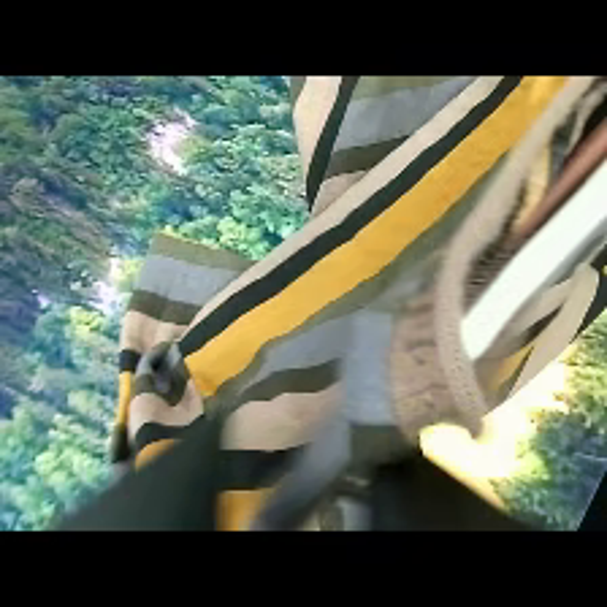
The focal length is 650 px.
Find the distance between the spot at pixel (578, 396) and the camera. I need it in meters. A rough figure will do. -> 0.36
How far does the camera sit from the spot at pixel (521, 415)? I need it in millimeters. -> 359
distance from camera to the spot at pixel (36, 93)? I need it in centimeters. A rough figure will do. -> 41
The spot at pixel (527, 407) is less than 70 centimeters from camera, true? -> yep
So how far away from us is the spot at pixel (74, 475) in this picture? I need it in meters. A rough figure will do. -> 0.37
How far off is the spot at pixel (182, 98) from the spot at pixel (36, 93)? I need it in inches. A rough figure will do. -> 4
